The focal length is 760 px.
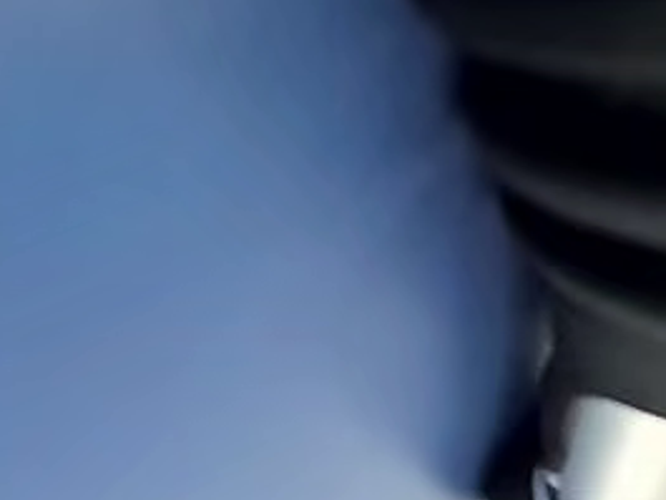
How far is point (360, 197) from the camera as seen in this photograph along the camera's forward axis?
0.216ft

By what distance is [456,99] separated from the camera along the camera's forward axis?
6.7 centimetres

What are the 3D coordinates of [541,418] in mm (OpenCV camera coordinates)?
(22, 18, 85)

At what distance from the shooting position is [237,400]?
61 mm

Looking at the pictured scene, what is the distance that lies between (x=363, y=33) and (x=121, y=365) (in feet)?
0.097

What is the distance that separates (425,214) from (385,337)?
0.011 m

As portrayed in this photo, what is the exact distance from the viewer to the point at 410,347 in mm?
76

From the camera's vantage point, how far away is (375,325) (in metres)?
0.071

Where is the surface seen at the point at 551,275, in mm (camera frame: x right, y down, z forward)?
(17, 3, 67)

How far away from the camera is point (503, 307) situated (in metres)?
0.085

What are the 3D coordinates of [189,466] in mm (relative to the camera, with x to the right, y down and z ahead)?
(-11, 17, 58)

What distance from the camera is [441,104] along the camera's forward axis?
0.226 feet

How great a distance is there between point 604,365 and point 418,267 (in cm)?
1.8

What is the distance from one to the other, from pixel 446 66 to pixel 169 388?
0.110 feet

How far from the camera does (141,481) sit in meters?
0.054

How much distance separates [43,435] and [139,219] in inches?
0.63

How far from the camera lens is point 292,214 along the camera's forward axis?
0.061 metres

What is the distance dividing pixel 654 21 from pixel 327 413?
0.038 m
